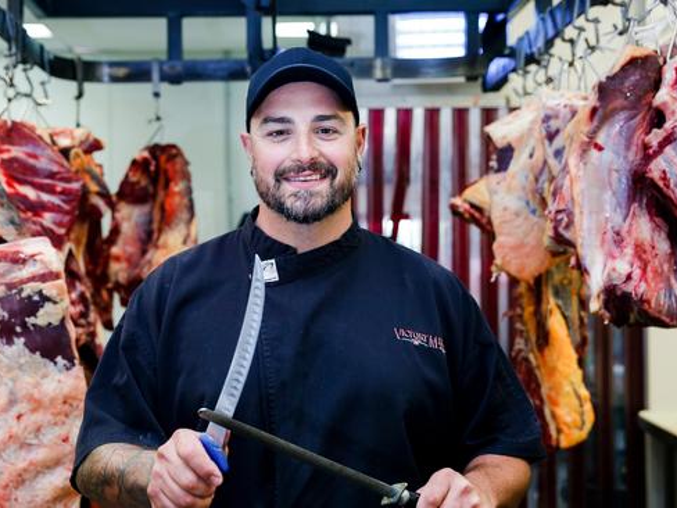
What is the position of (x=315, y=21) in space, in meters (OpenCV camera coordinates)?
(-0.11, -1.08, 4.59)

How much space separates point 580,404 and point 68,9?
7.34 feet

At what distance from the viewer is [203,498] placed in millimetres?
1595

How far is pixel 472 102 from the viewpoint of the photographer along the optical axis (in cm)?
466

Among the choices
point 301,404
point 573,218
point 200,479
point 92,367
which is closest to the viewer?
point 200,479

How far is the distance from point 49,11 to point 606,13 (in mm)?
2542

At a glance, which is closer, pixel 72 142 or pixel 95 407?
pixel 95 407

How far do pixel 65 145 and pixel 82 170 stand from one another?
0.40ft

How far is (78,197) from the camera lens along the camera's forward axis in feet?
10.3

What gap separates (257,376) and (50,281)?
74 cm

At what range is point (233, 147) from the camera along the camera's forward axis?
4722 mm

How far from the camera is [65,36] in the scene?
445cm

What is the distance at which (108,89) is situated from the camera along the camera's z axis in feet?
15.2

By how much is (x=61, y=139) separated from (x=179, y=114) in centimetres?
140

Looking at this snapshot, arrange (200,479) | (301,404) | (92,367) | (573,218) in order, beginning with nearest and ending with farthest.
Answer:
(200,479)
(301,404)
(573,218)
(92,367)

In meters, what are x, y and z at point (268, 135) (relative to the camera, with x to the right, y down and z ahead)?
(-0.15, -0.25, 2.06)

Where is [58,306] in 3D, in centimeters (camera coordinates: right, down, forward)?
(-68, 13, 240)

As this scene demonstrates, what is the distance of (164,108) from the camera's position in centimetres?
475

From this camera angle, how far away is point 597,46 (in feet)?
9.52

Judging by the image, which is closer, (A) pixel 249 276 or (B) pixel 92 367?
(A) pixel 249 276

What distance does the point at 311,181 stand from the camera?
6.57 feet

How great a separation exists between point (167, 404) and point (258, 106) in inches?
25.9
